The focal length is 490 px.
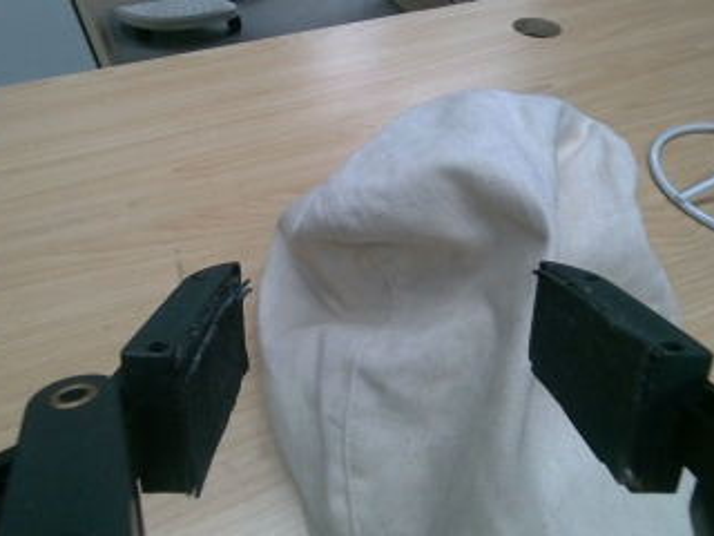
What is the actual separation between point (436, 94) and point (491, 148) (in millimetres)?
260

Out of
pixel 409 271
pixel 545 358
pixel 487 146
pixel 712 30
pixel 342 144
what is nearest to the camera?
pixel 545 358

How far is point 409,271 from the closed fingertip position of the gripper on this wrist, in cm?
9.6

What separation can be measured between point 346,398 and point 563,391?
0.11 metres

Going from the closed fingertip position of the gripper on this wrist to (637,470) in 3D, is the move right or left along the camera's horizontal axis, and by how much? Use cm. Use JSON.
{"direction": "right", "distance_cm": 3.7}

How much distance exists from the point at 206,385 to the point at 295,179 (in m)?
0.28

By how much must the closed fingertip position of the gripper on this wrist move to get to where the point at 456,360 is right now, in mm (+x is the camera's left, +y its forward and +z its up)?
(-32, 68, -27)

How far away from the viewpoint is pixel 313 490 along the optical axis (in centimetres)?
18.5

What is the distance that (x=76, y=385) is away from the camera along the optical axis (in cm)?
6.6

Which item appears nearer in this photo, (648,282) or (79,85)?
(648,282)

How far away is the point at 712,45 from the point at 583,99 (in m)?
0.19

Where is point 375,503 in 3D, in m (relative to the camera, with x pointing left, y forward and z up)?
(-0.007, 0.172, -0.084)

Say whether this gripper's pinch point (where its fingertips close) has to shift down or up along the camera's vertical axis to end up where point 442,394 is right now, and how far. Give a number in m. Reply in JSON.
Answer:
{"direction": "down", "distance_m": 0.039}

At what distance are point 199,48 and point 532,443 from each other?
188.9 centimetres

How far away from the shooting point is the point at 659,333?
0.07 m

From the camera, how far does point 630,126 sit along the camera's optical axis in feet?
1.28

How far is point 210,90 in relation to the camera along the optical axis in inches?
16.51

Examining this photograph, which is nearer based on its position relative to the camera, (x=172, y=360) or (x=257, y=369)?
(x=172, y=360)

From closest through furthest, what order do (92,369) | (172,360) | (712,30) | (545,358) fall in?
1. (172,360)
2. (545,358)
3. (92,369)
4. (712,30)

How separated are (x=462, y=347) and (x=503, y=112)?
0.325 ft

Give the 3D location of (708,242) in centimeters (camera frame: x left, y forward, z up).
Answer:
(-21.8, 30.7, 1.6)

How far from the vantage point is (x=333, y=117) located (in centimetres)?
39.1

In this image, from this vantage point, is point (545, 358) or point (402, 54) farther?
point (402, 54)

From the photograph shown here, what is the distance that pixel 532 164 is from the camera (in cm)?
18.0

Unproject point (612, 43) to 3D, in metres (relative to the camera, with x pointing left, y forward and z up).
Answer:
(-0.252, 0.486, 0.222)

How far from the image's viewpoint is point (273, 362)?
218 millimetres

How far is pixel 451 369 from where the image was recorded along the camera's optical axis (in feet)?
0.59
